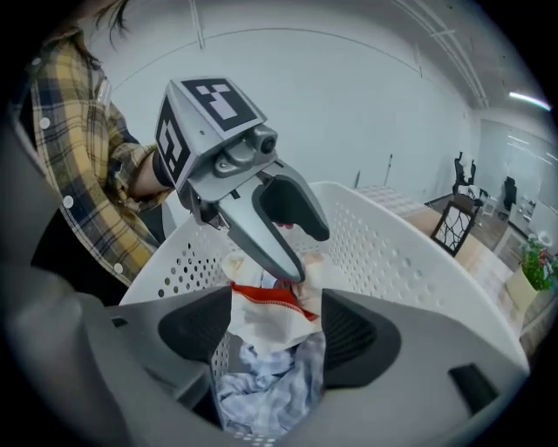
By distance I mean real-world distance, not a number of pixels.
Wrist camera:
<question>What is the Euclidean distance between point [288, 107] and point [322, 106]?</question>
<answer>About 27.5 centimetres.</answer>
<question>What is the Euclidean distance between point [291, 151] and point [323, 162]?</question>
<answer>About 29.0 centimetres.</answer>
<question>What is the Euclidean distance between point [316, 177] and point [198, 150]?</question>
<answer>About 113.5 centimetres.</answer>
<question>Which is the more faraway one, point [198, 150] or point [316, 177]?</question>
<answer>Point [316, 177].</answer>
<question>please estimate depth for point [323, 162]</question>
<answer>About 102.8 centimetres.</answer>
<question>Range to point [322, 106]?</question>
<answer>About 80.0 centimetres.</answer>
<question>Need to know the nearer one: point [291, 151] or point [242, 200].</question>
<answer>Point [242, 200].</answer>
